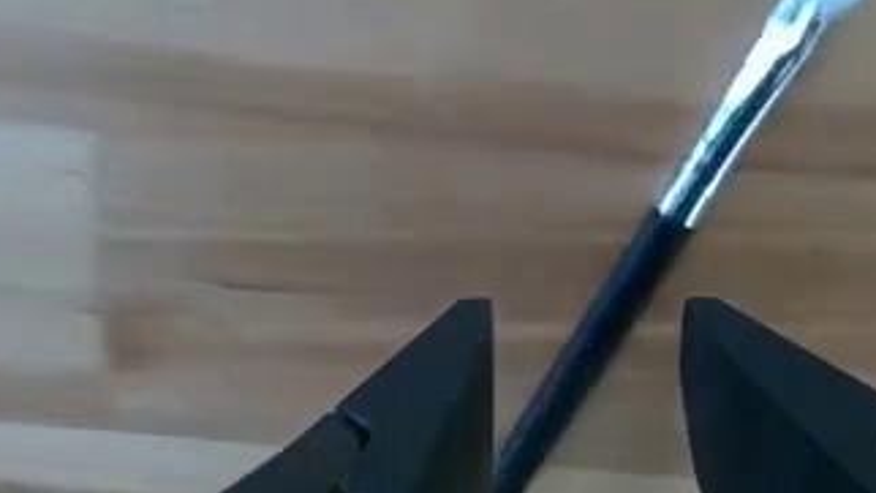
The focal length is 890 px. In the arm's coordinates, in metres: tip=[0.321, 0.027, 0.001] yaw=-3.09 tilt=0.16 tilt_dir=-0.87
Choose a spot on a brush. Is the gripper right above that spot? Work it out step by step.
Brush: at (716, 167)
Going straight down, the gripper lands at: (603, 301)
Offset right in the image ≈ 0.014 m
Offset up in the image ≈ 0.018 m
Image right, in the arm's axes = (cos(yaw), sin(yaw)) = (cos(-3.09), sin(-3.09)) = (-0.999, -0.052)
Image up, in the arm's axes = (-sin(yaw), cos(yaw)) = (0.052, -0.999)
Move = offset right × image right + offset up × image up = 0.014 × (-0.999, -0.052) + 0.018 × (0.052, -0.999) = (-0.013, -0.019) m
New position = tip + move = (0.321, 0.027) + (-0.013, -0.019) = (0.308, 0.008) m
Length of the move = √((-0.013)² + (-0.019)²) = 0.023 m
Lined up (within 0.02 m)? 0.023 ≥ 0.02, so no
